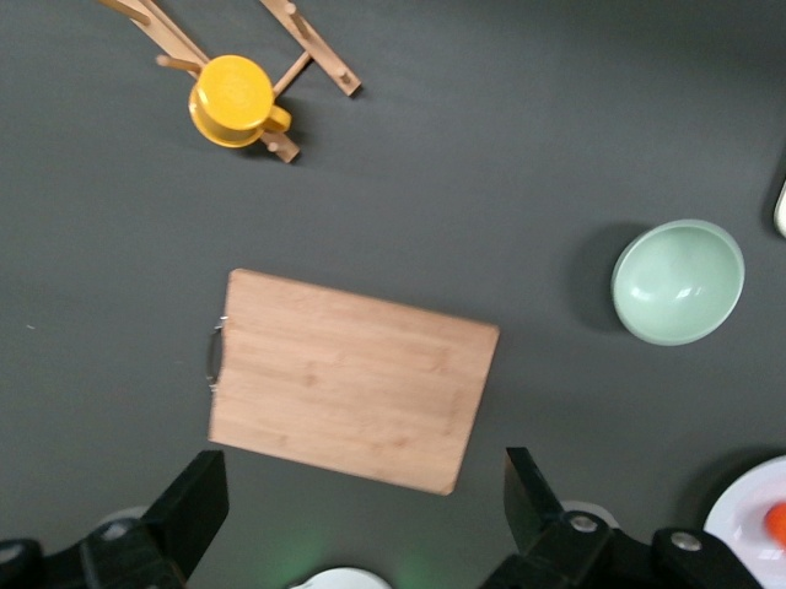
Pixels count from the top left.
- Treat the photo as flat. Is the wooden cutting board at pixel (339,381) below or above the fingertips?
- In the photo, the wooden cutting board at pixel (339,381) is above the fingertips.
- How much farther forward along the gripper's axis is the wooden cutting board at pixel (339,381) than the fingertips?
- About 43.6 cm.
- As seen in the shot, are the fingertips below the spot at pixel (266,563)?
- No.
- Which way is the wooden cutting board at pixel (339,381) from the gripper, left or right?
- Should be left.
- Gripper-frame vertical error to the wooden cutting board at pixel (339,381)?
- Go 8.0 cm down.
